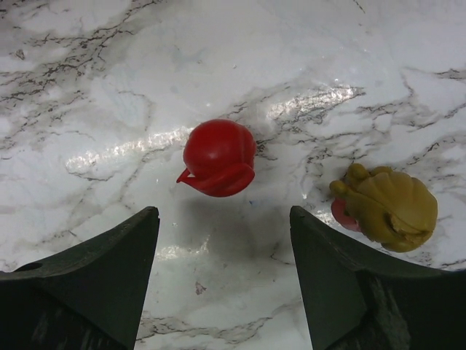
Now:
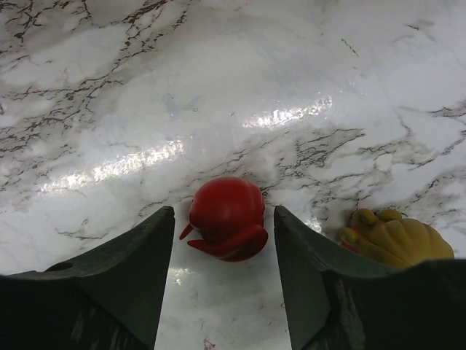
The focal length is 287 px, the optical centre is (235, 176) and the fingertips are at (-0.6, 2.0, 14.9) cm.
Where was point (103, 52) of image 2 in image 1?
[116, 2]
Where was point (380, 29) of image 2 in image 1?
out of view
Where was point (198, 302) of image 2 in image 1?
[192, 246]
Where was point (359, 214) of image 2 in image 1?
[351, 168]
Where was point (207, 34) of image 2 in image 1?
out of view
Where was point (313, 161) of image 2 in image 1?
[311, 117]
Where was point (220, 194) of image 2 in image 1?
[211, 134]
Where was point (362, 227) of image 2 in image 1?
[352, 180]
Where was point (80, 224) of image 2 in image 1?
[88, 166]
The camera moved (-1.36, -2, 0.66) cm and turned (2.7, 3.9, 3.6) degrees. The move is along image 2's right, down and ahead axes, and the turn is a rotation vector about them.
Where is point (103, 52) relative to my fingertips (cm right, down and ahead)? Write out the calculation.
Same point in image 1: (116, 2)
Lens distortion: small
Without the rotation = (116, 2) rotated by (-2.7, -3.9, -3.6) degrees = (85, 23)
Parallax in y = 23 − 52 = -29 px
Pixels from centre = 23 − 176 = -153 px
Depth = (focal length × move down − pixels from centre × move ahead) / parallax = (287 × (-2) − (-153) × 0.66) / (-29) = (-574 − (-100.98)) / (-29) = -473.02 / (-29) = 16.3 cm
Right of the camera ≈ -7.6 cm
Down from the camera ≈ -7.2 cm
From the fingertips = (right, down, depth) − fingertips = (-7.6, -7.2, 16.3) − (-0.6, 2.0, 14.9) = (-7.0, -9.2, 1.4) cm
Is that point where the fingertips would close? no
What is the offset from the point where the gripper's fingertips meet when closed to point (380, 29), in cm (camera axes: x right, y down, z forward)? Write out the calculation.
Same point in image 1: out of view, so can't triangulate
Estimated depth ≈ 15.9 cm
Right of the camera ≈ 8.2 cm
Down from the camera ≈ -8.3 cm
From the fingertips = (right, down, depth) − fingertips = (8.2, -8.3, 15.9) − (-0.6, 2.0, 14.9) = (8.8, -10.3, 1.0) cm
Is that point where the fingertips would close? no
